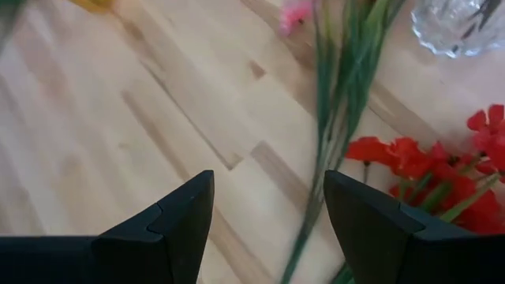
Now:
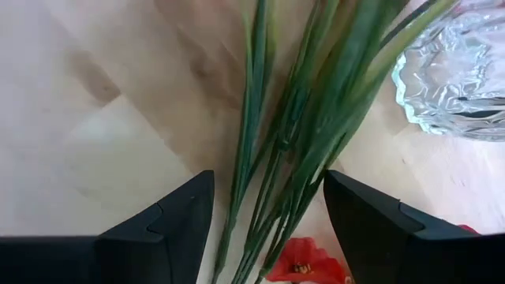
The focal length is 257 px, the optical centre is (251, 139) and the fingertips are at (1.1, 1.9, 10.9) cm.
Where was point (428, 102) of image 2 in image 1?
[444, 40]
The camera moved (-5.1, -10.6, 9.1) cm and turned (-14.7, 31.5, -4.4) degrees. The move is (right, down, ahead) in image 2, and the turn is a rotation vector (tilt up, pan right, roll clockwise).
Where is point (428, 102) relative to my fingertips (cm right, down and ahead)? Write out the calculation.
Match in image 1: (444, 40)
Lens distortion: small
Without the rotation = (444, 40) rotated by (14.7, -31.5, 4.4) degrees = (293, -4)
Shift in x = 293 - 428 = -135 px
Pixels from centre = 293 - 251 = 42 px
Depth = (focal length · move right - pixels from centre · move ahead) / shift = (257 · (-5.1) - 42 · 9.1) / (-135) = (-1310.7 - 382.2) / (-135) = -1692.9 / (-135) = 12.5 cm
Right of the camera = (x - centre x) · depth / focal length = (428 - 251) · 12.5 / 257 = 8.6 cm
Down from the camera = (y - centre y) · depth / focal length = (102 - 139) · 12.5 / 257 = -1.8 cm
Offset = (right, down, depth) - fingertips = (8.6, -1.8, 12.5) - (1.1, 1.9, 10.9) = (7.5, -3.7, 1.6) cm
Is that point where the fingertips would close? no
